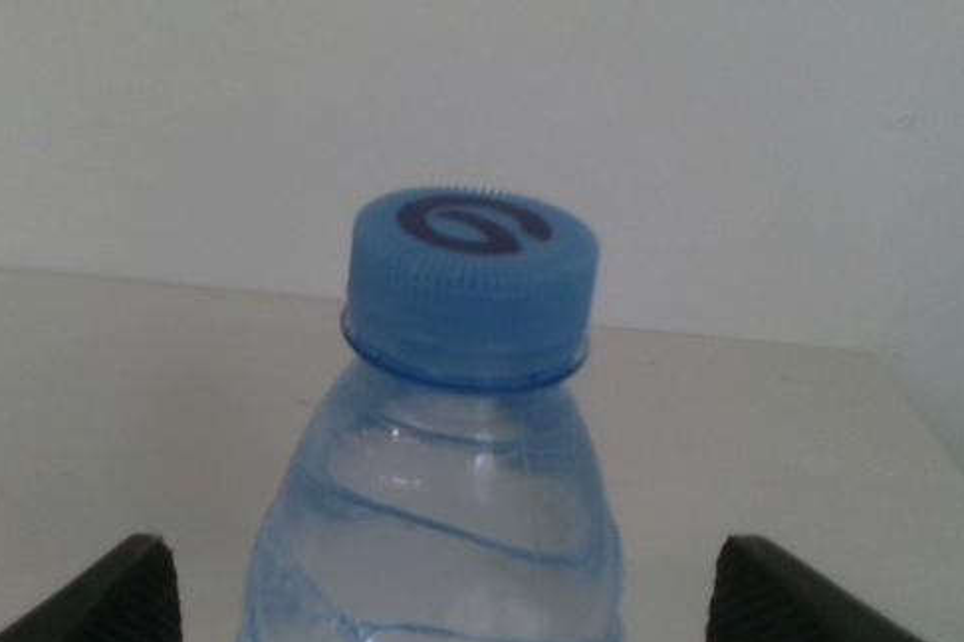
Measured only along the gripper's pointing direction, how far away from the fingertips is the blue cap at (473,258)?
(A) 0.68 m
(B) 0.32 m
(B) 0.32 m
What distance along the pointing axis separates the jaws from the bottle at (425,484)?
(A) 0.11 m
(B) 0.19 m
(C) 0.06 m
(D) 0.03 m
(B) 0.19 m
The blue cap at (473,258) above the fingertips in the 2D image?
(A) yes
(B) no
(A) yes
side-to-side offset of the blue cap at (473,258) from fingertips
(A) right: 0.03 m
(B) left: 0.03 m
(A) right: 0.03 m
